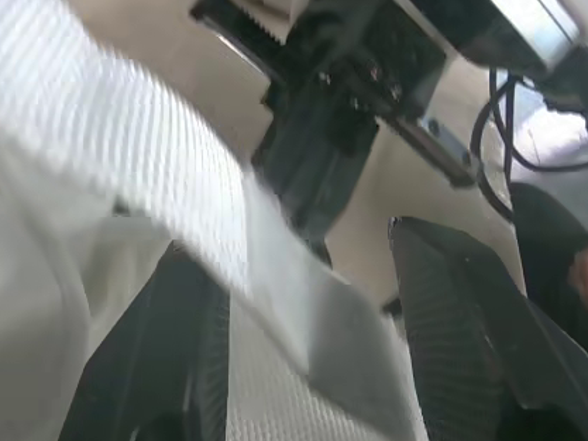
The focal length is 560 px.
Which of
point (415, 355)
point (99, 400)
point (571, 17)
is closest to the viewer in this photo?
point (99, 400)

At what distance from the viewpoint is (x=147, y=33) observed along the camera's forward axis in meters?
0.27

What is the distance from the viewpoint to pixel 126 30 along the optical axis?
0.864 feet

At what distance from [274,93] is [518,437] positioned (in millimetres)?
164

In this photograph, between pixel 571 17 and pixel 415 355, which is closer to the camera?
pixel 415 355

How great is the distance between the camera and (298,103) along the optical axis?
0.18m

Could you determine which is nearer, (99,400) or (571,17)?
(99,400)

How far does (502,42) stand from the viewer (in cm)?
15.1

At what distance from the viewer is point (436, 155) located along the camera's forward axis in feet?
0.68

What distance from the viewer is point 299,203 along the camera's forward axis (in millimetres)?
177

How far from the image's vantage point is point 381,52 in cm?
17.9

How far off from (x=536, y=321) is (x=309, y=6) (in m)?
0.16

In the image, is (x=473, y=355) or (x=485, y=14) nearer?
(x=473, y=355)

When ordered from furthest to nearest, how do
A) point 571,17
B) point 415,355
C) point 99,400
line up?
point 571,17, point 415,355, point 99,400

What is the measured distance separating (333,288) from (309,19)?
0.13m

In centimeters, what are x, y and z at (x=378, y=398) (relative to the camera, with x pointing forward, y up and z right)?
(9.3, -2.9, 1.4)

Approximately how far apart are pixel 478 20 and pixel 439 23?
0.73 inches

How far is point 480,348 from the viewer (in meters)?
0.07

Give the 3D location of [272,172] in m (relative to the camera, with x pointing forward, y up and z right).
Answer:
(0.178, 0.015, -0.007)

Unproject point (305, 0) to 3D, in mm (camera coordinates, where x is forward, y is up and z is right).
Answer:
(204, 81, 4)

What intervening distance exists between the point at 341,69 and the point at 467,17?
0.04 m

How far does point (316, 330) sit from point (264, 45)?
143 mm

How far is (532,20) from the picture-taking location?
13.9 centimetres
